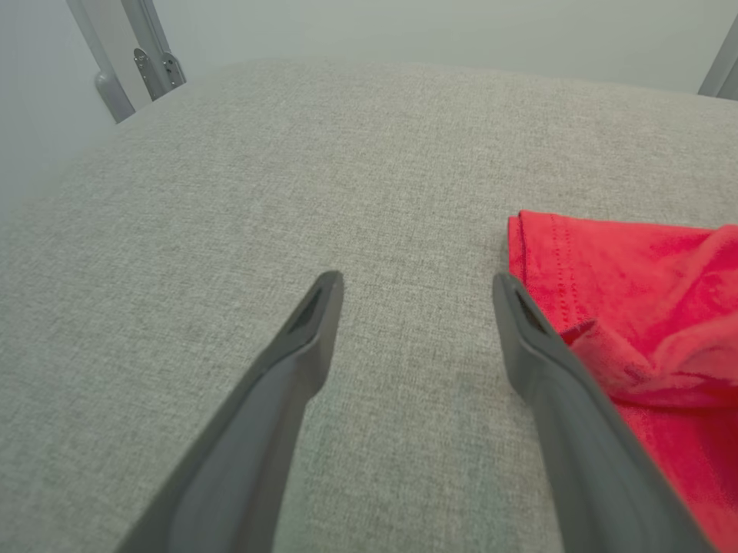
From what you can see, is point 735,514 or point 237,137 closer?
point 735,514

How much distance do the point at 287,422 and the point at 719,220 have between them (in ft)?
0.718

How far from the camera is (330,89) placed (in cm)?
30.0

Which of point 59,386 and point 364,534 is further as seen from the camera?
point 59,386

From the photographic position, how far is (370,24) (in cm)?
59.6

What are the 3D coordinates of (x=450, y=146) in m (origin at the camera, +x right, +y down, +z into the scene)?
(0.051, -0.082, 0.227)

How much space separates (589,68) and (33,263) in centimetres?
69.5

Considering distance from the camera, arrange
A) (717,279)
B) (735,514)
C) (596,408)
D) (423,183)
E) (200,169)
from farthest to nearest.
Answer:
(200,169)
(423,183)
(717,279)
(735,514)
(596,408)

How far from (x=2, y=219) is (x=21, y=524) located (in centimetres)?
18.3

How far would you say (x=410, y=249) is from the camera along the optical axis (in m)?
0.173

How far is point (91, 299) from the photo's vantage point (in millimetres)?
173

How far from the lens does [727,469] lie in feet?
0.327

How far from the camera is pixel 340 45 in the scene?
634mm

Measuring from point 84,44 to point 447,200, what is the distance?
0.749 m

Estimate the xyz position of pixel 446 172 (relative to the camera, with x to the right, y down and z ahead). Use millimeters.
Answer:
(44, -60, 208)

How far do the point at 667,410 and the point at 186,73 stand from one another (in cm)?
92.7

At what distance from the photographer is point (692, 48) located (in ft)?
1.564

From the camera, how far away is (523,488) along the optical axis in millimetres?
112

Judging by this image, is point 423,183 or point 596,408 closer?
point 596,408

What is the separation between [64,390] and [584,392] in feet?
0.572

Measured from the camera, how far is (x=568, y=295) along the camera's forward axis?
0.442ft

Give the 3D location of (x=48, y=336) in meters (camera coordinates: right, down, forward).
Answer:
(-0.132, 0.025, 0.164)

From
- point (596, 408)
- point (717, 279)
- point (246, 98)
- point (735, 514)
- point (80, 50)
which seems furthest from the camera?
point (80, 50)
